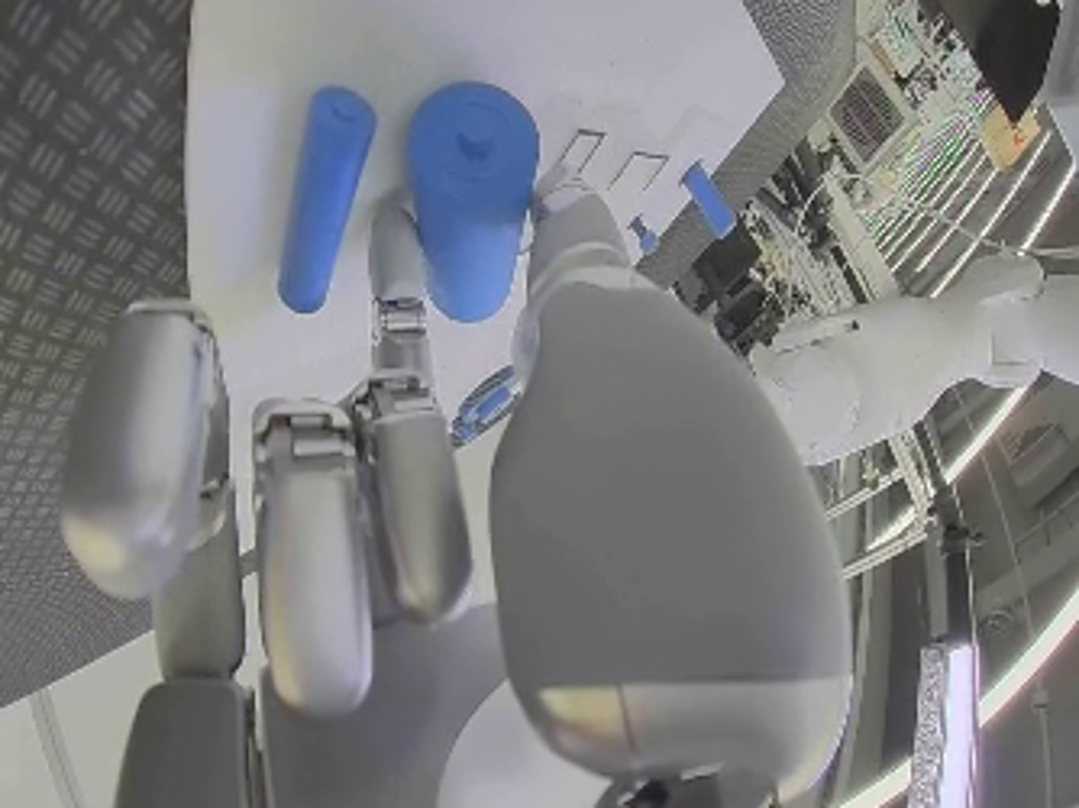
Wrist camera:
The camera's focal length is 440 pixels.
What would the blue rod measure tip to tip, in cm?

Looks like 5.2 centimeters.

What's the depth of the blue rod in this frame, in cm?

It's roughly 9.5 centimeters from the lens.

